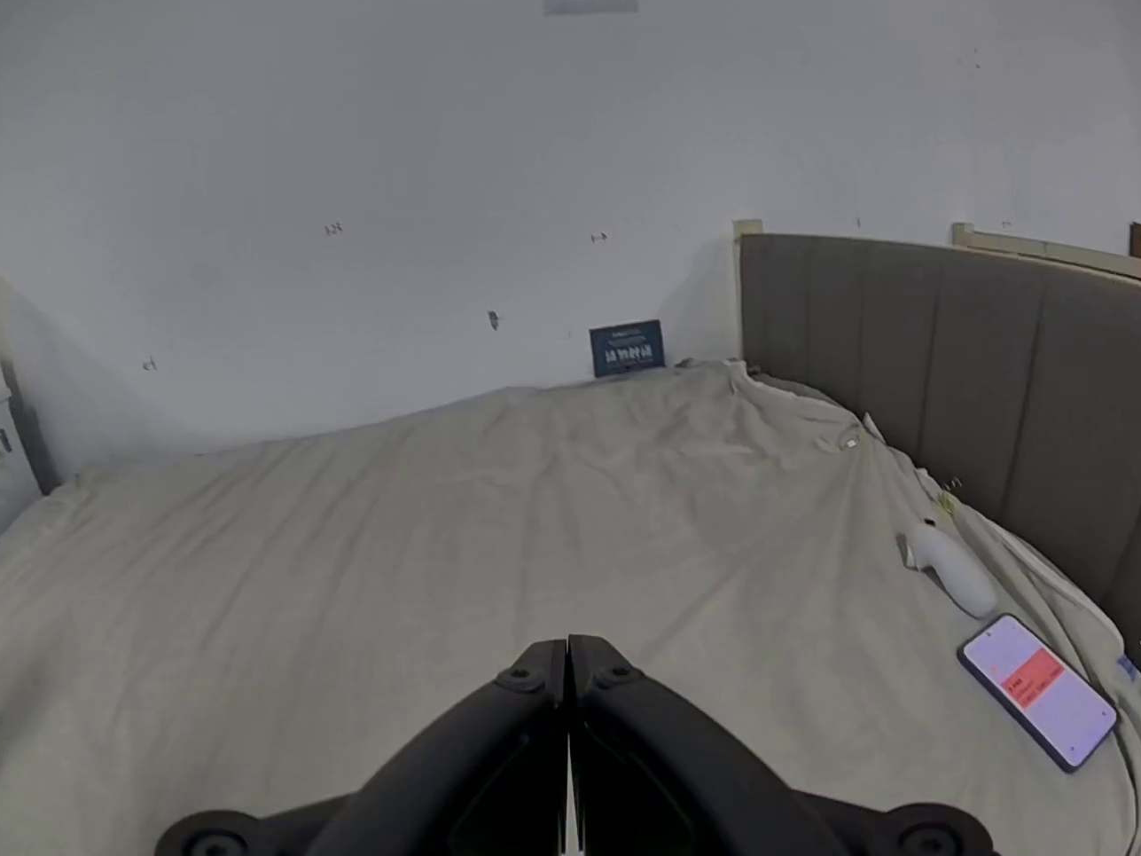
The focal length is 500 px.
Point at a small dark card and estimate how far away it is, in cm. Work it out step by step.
Pixel: (627, 345)
Opposite edges: (592, 353), (662, 343)
Size in the image = √((662 − 592)² + (353 − 343)²) = 71 px
True size ≈ 17.6 cm
Distance = focal length × true size / size in the image = 500 × 17.6 / 71 = 123.9 cm
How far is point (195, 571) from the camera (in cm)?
58.0
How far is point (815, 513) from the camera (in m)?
0.545
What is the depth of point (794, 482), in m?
0.612
